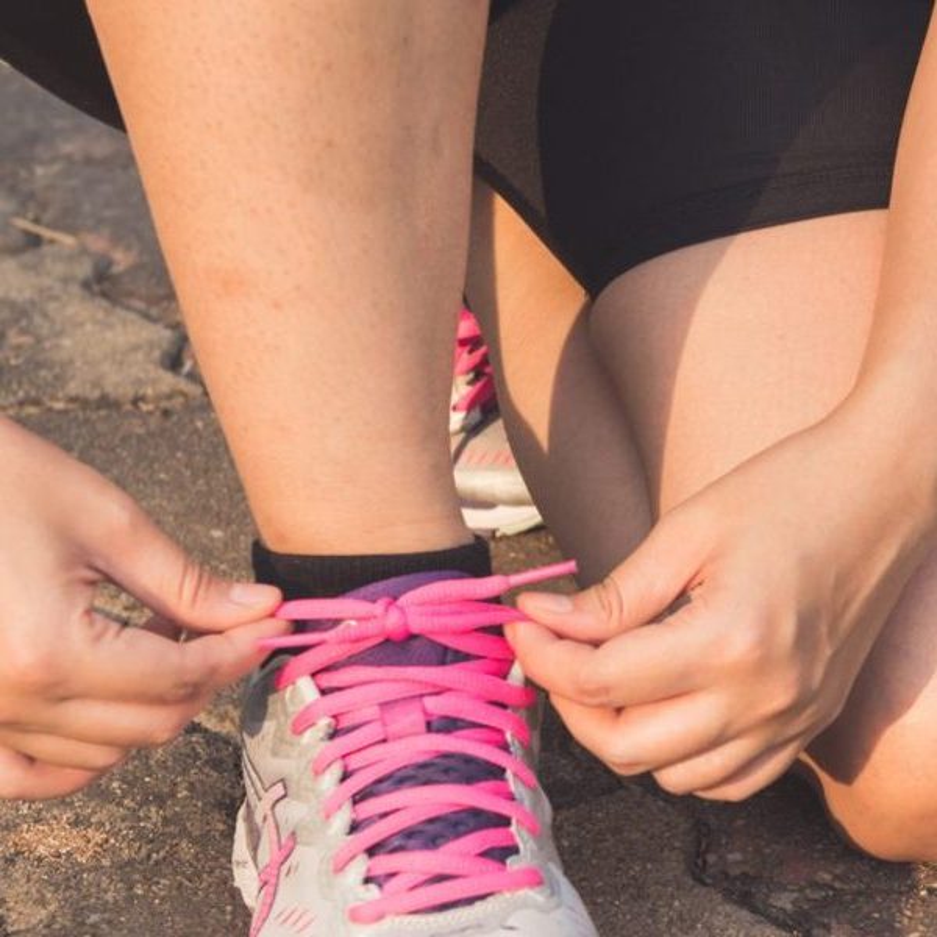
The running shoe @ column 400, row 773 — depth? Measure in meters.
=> 1.020 m
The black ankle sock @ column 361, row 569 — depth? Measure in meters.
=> 1.036 m
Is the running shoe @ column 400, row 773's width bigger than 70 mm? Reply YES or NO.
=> YES
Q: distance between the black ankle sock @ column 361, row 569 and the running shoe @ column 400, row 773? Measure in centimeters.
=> 7.5 cm
